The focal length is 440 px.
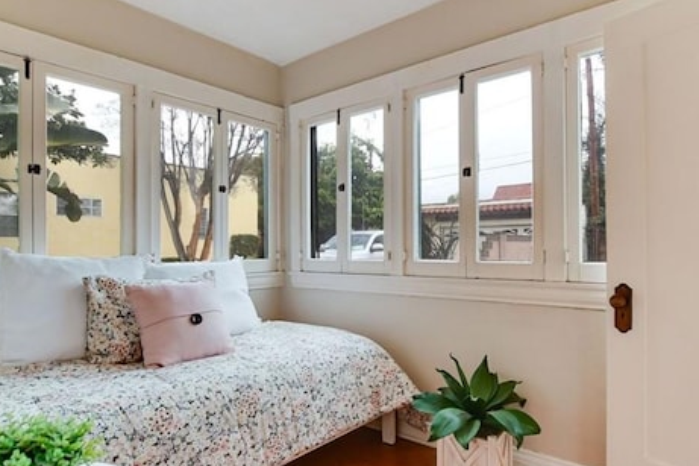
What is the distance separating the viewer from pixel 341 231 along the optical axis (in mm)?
2850

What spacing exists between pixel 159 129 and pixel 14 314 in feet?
4.13

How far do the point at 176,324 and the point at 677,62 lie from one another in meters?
2.14

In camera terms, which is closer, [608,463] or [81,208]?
[608,463]

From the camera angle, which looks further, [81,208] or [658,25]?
[81,208]

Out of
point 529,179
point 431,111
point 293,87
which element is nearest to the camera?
point 529,179

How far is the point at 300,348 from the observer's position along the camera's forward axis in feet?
6.86

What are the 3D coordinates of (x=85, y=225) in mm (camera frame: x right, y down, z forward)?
(-1350, -35, 2280)

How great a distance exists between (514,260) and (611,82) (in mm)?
856

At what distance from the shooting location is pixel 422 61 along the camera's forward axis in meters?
2.50

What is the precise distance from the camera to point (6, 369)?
1713 millimetres

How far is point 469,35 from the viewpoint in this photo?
7.63ft

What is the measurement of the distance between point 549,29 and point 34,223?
2.56 metres

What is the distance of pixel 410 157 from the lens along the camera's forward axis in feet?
8.27

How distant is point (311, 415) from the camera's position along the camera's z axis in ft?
6.12

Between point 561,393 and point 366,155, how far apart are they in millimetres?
1699

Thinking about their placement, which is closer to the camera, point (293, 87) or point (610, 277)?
point (610, 277)

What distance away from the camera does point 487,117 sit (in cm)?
225

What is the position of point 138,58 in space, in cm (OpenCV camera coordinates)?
(-118, -97, 252)

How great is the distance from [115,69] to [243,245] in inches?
48.8

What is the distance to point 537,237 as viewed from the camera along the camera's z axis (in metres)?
2.03

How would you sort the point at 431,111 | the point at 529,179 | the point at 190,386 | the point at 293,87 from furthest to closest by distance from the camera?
the point at 293,87, the point at 431,111, the point at 529,179, the point at 190,386

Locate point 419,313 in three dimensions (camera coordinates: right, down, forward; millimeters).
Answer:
(395, 455, 2436)
